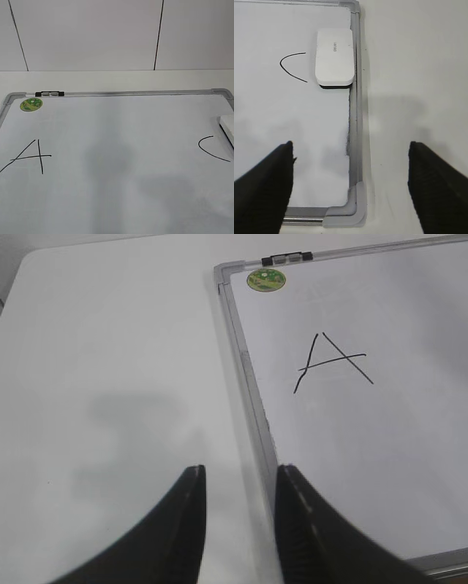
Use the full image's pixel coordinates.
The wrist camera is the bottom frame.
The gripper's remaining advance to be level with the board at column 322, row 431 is 23 cm.
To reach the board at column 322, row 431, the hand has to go right.
